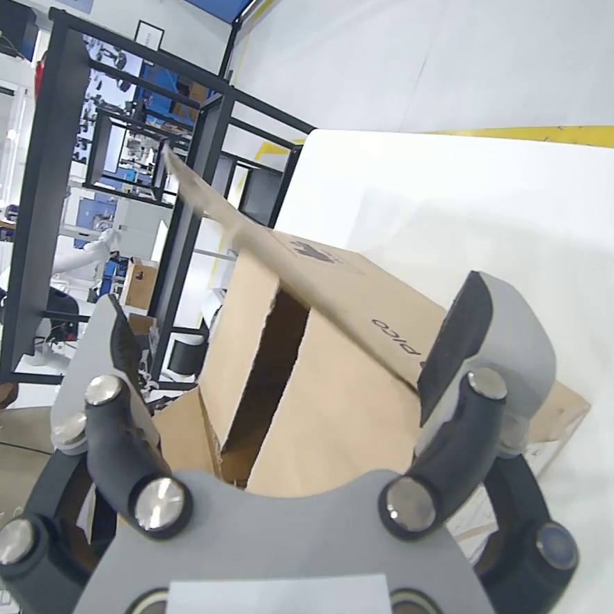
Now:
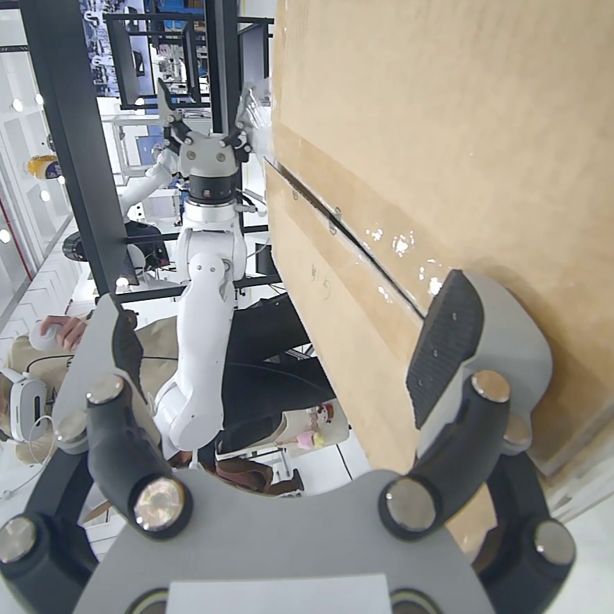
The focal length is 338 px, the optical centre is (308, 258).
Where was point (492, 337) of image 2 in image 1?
moved
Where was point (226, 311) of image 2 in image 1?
hidden
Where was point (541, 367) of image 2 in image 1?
moved
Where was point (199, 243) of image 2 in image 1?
hidden
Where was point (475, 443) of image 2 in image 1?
on the gripper
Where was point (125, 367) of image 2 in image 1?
on the gripper
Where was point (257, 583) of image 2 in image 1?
on the gripper
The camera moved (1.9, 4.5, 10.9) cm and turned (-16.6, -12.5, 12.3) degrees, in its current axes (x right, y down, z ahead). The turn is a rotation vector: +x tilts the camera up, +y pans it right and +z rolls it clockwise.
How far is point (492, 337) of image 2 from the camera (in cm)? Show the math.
Same point in image 1: it moved, so can't triangulate
Estimated depth ≈ 7.8 cm
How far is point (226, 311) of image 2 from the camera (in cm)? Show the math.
Same point in image 1: hidden, so can't triangulate
Estimated depth ≈ 51.7 cm
